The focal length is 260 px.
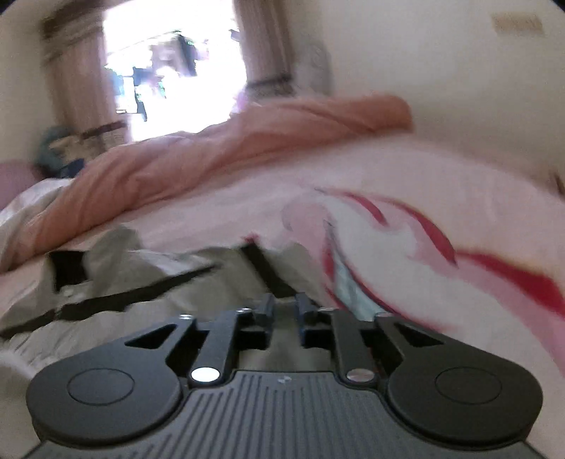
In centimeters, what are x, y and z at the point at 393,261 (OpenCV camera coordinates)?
(9.0, 2.0, 20.9)

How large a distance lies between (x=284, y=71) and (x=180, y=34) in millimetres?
1304

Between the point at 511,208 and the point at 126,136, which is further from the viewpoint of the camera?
the point at 126,136

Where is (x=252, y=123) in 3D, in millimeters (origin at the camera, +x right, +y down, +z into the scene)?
(-104, -343, 729)

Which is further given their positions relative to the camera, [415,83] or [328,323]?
[415,83]

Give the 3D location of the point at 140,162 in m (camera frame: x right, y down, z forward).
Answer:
(-0.401, -0.204, 0.616)

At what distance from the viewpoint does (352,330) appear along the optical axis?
7.8cm

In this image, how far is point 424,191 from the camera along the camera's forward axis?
1.009 ft

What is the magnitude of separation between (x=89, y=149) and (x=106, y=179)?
1839mm

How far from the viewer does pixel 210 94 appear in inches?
100.11

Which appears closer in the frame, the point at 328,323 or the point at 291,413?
the point at 291,413

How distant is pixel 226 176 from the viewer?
0.619 m

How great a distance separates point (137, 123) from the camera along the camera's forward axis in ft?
6.840

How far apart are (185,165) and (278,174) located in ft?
1.038

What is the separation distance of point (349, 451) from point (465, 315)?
15.7cm

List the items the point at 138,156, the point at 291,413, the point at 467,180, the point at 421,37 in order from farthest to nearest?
the point at 421,37 → the point at 138,156 → the point at 467,180 → the point at 291,413

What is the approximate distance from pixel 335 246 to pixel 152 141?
0.656 meters

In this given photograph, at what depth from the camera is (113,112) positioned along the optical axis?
174.0cm

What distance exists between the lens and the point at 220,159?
2.182 feet

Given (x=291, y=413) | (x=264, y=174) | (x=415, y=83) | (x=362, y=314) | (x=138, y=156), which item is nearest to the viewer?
(x=291, y=413)

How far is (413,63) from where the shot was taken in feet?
3.677

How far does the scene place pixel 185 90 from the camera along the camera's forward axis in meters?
2.461

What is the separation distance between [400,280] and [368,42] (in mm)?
1860
